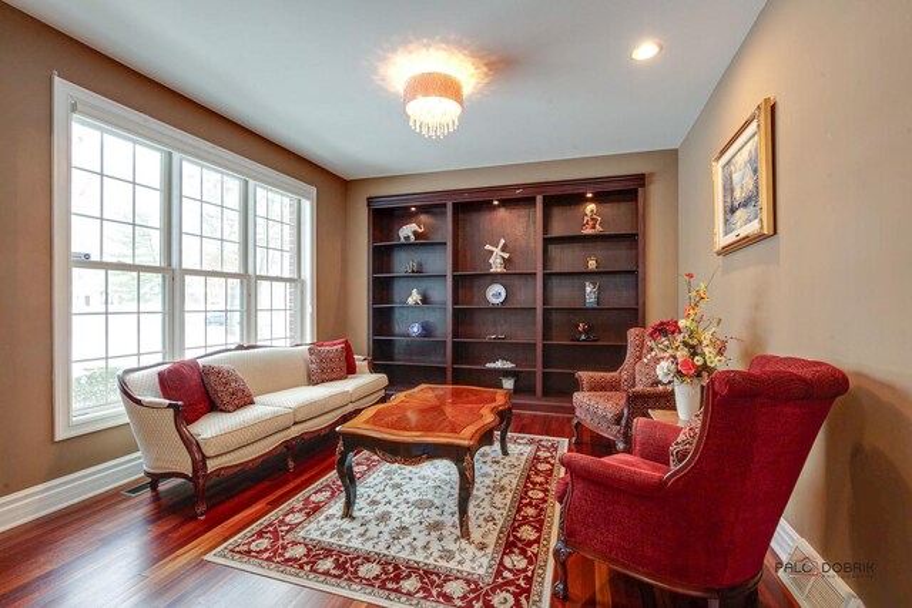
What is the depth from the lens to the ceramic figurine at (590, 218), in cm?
463.7
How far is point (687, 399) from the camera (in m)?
2.326
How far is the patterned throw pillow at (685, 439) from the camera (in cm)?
154.0
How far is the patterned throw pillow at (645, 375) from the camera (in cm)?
333.4
